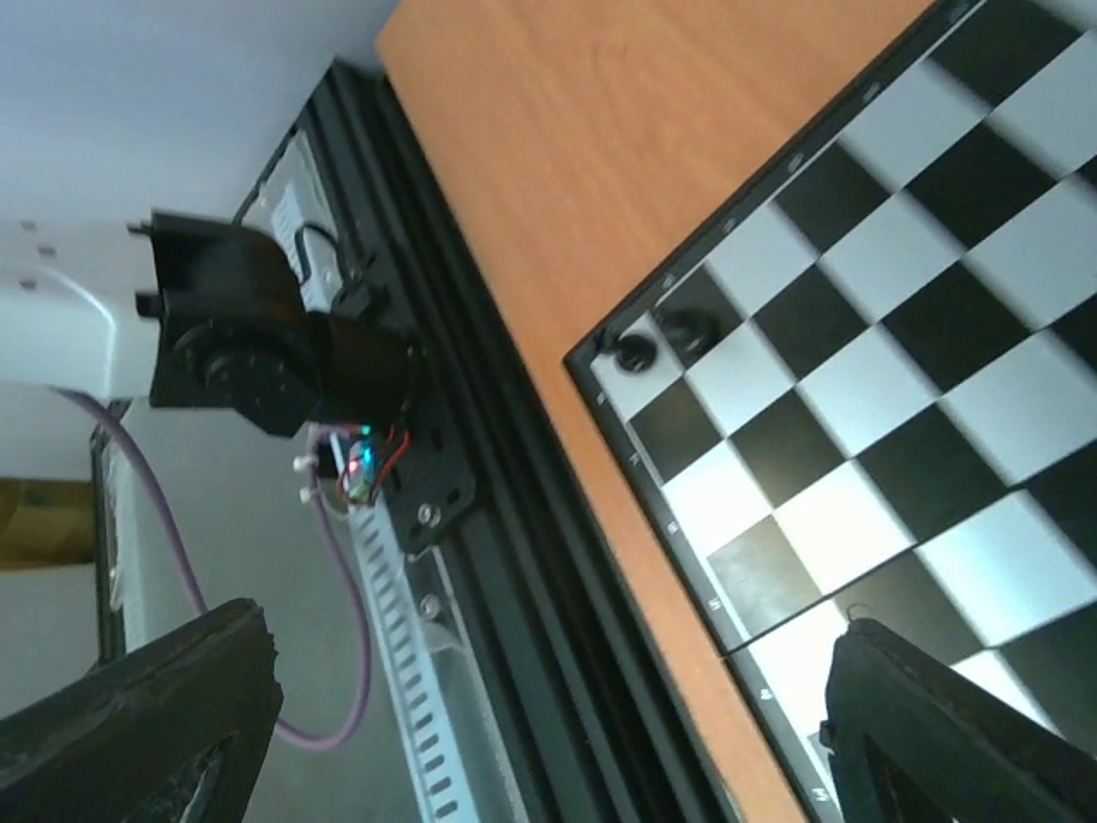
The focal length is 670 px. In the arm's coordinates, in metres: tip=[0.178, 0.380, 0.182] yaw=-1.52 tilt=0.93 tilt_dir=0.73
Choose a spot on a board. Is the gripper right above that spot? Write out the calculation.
Board: pixel (859, 438)
Going straight down, the gripper lands at: (871, 603)
Error right in the image ≈ 0.002 m
Error up in the image ≈ 0.051 m
Image right, in the arm's axes = (cos(yaw), sin(yaw)) = (cos(-1.52), sin(-1.52)) = (0.051, -0.999)
Image up, in the arm's axes = (-sin(yaw), cos(yaw)) = (0.999, 0.051)
Move = error right × image right + error up × image up = 0.002 × (0.051, -0.999) + 0.051 × (0.999, 0.051) = (0.051, 0.001) m
New position = tip + move = (0.178, 0.380) + (0.051, 0.001) = (0.229, 0.381) m
Distance to move = √(0.051² + 0.001²) = 0.051 m
Lined up (within 0.02 m)? 0.051 ≥ 0.02, so no
